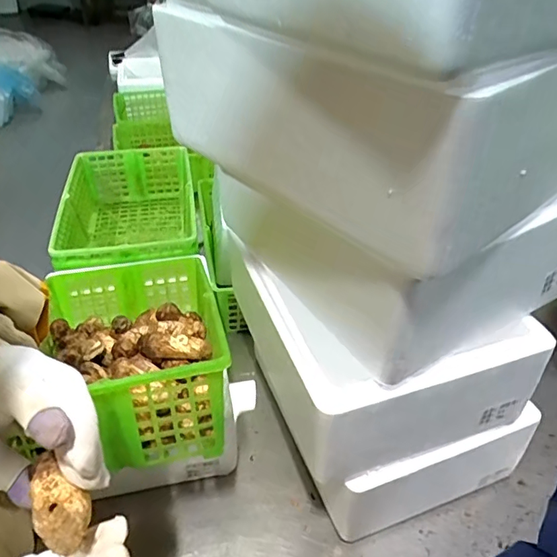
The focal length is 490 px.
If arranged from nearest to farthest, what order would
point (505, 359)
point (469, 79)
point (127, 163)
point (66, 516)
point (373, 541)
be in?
1. point (469, 79)
2. point (66, 516)
3. point (505, 359)
4. point (373, 541)
5. point (127, 163)

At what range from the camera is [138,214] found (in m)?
0.94

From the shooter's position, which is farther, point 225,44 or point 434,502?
point 434,502

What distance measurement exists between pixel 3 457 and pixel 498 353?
37.7 centimetres

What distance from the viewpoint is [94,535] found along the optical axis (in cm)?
28.2

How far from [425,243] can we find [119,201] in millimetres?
813

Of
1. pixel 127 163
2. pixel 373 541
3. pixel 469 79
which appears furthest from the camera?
pixel 127 163

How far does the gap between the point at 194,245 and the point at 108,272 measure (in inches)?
5.06

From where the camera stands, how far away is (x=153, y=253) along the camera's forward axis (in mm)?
714

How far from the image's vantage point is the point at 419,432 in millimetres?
448

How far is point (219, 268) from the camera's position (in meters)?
0.80

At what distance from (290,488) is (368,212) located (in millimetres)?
411

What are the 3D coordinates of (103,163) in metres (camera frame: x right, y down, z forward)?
(-0.331, -0.219, 0.927)

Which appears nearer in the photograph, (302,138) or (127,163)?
(302,138)

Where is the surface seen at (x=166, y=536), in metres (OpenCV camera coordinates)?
(-0.122, 0.282, 0.537)

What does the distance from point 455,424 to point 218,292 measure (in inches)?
14.47

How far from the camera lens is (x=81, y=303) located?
2.262 feet

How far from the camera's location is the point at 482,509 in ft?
1.89

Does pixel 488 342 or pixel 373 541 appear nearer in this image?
pixel 488 342

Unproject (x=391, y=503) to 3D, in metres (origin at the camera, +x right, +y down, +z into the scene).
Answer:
(0.125, 0.248, 0.546)

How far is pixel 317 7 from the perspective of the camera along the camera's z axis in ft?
0.81

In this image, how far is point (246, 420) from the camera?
2.148 feet

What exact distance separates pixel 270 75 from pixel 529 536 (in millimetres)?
568
